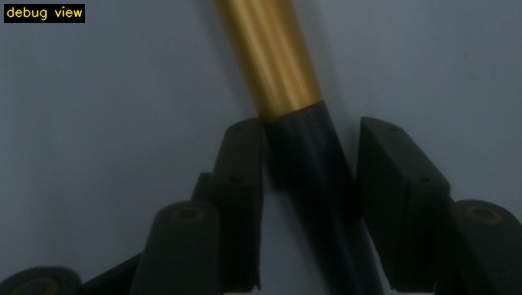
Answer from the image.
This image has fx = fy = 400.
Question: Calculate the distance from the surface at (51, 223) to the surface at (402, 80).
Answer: Just about 10.7cm.

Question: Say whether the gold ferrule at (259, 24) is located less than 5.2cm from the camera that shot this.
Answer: No

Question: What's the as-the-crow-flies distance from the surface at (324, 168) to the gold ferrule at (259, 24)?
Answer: Close to 3.4cm.

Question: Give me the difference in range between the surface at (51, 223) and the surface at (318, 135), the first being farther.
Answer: by 2.8cm

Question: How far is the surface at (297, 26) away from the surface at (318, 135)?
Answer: 2.4cm

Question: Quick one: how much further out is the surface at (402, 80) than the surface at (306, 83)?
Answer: By about 2.2cm.

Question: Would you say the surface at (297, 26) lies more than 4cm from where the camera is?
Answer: Yes

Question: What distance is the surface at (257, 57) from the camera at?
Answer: I'd say 8.4cm.

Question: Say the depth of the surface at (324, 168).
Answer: Roughly 8.7cm.

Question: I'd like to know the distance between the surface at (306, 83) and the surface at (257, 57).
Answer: Close to 1.2cm.

